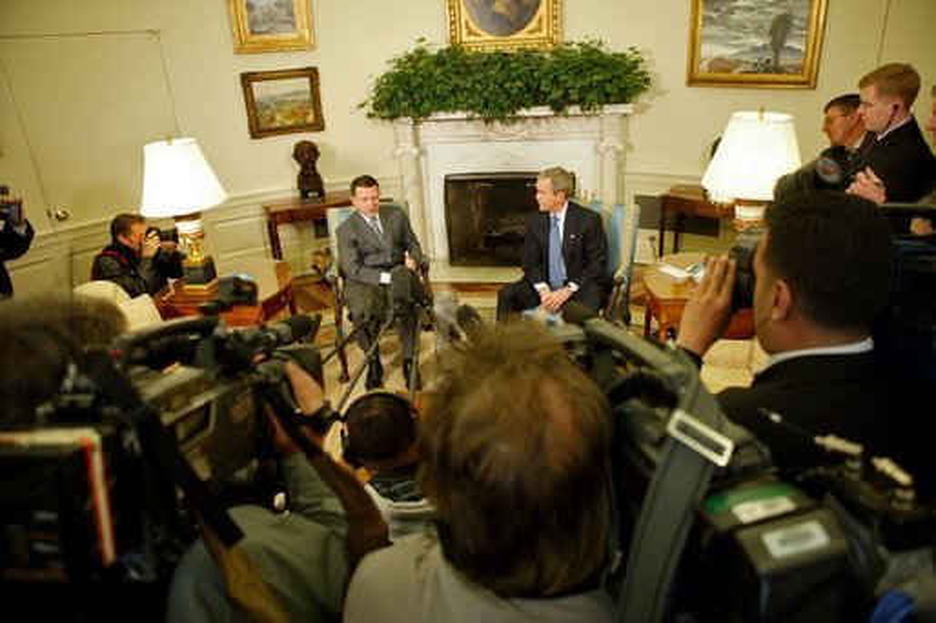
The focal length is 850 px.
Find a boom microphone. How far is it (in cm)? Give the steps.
Position in the image: (283, 332)
Endpoints: (244, 341), (321, 323)
Apparent size = sqrt((321 - 244)^2 + (341 - 323)^2) = 79 px
True size ≈ 17.9 cm
Distance from the camera = focal length * true size / apparent size = 850 * 17.9 / 79 = 192.6 cm
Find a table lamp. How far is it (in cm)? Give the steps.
Position in the image: (183, 201)
Endpoints: (168, 139), (204, 292)
Apparent size = sqrt((204 - 168)^2 + (292 - 139)^2) = 157 px
True size ≈ 76.3 cm
Distance from the camera = focal length * true size / apparent size = 850 * 76.3 / 157 = 413.1 cm
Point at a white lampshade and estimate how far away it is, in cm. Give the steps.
Position in the image: (752, 155)
Endpoints: (716, 194), (791, 117)
Apparent size = sqrt((791 - 716)^2 + (194 - 117)^2) = 107 px
True size ≈ 47.2 cm
Distance from the camera = focal length * true size / apparent size = 850 * 47.2 / 107 = 375.0 cm
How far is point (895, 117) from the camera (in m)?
3.607
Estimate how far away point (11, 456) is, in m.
1.475
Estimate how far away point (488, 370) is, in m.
1.574
